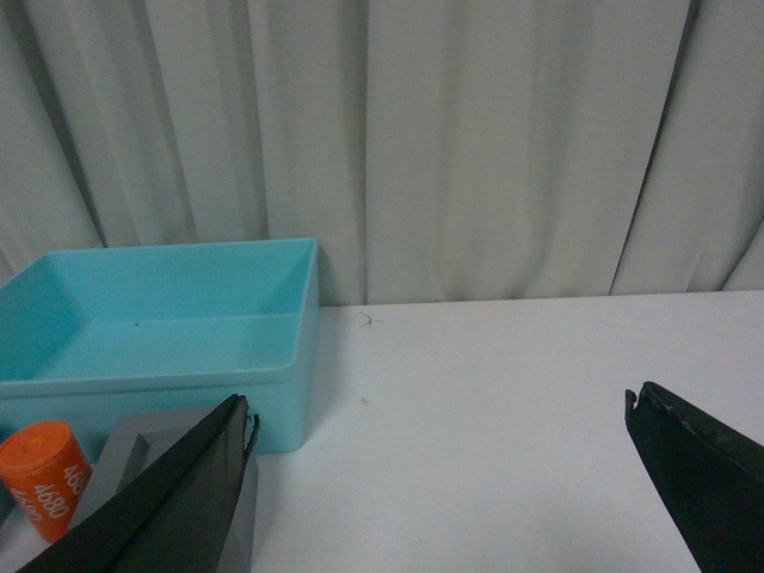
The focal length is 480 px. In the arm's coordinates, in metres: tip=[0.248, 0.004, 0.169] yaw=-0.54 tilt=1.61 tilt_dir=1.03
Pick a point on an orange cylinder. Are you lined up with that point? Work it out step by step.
Orange cylinder: pixel (45, 472)
Where the gripper would land if lowered vertically: below the image
Gap right in the image: about -0.239 m
Gap up in the image: about 0.144 m
Image right, in the arm's axes = (cos(yaw), sin(yaw)) = (cos(-0.54), sin(-0.54)) = (0.858, -0.514)
Image up, in the arm's axes = (-sin(yaw), cos(yaw)) = (0.514, 0.858)
Move = gap right * image right + gap up * image up = -0.239 * (0.858, -0.514) + 0.144 * (0.514, 0.858) = (-0.131, 0.246) m
New position = tip + move = (0.248, 0.004) + (-0.131, 0.246) = (0.117, 0.250) m
Distance to move = sqrt((-0.131)^2 + 0.246^2) = 0.279 m
Lined up (within 0.02 m)? 0.279 >= 0.02, so no
